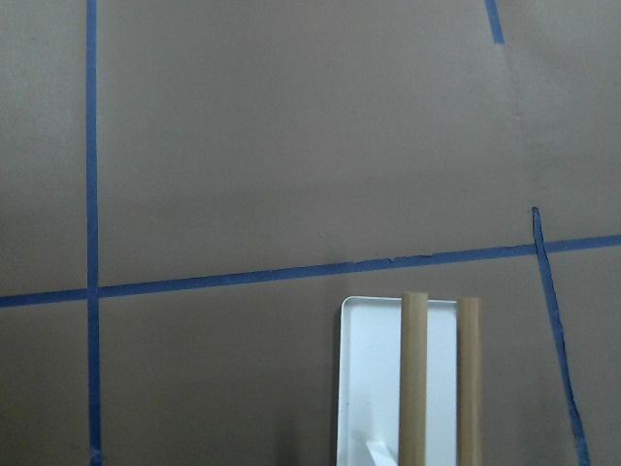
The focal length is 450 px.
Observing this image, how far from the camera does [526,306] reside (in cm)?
39.5

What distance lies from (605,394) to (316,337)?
0.25 meters

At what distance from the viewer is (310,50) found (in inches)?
17.45

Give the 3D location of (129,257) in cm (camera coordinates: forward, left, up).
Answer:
(40.6, 16.3, -2.0)

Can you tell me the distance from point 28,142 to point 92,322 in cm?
18.5

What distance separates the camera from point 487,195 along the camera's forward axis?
1.357 ft

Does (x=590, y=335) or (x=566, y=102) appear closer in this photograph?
(x=590, y=335)

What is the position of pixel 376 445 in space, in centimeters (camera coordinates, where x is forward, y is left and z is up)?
(37.2, -5.4, -17.3)

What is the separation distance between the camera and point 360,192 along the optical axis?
415 mm

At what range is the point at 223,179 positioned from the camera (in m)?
0.42

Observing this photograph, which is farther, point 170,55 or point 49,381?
point 170,55

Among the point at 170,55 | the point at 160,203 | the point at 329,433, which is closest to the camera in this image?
the point at 329,433

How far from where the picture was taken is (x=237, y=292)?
0.40 m

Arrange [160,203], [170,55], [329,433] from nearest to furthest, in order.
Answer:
1. [329,433]
2. [160,203]
3. [170,55]

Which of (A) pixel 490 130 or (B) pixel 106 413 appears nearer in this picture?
(B) pixel 106 413

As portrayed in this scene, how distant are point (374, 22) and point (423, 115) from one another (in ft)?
0.36

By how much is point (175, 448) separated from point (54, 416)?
10.7 centimetres

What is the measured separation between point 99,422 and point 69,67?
13.17 inches

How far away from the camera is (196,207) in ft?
1.36

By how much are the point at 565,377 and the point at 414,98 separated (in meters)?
0.28

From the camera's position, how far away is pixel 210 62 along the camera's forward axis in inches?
17.40

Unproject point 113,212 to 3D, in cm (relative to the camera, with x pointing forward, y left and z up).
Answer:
(41.4, 18.1, 2.2)

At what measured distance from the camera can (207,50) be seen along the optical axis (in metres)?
0.44
